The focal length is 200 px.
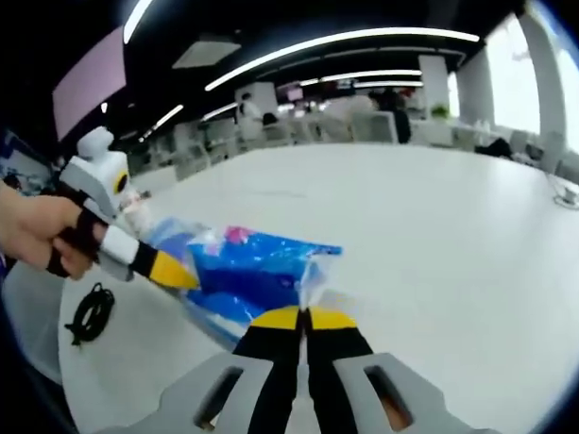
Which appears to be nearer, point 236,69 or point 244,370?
point 244,370

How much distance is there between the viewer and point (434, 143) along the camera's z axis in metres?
2.160

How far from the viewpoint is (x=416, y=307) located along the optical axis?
5.31 inches

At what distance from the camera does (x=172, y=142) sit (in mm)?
4159

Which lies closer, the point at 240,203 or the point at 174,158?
the point at 240,203

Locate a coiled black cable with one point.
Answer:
(91, 311)

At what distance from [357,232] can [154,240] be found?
35.4 centimetres

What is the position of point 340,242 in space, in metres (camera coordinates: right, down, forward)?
(0.063, 0.031, 0.243)

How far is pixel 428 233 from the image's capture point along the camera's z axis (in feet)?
0.703

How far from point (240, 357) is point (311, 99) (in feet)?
11.875

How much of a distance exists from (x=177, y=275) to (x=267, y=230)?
170 millimetres

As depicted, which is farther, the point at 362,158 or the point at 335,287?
the point at 362,158

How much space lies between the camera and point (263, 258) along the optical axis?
0.144m

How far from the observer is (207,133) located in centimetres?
438.2

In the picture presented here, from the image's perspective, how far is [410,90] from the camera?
3517 mm

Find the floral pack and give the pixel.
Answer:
(254, 275)

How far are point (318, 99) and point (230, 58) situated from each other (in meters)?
2.183

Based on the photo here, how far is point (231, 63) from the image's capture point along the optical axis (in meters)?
3.303

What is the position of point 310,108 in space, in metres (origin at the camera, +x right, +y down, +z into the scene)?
(0.340, -1.885, 3.113)
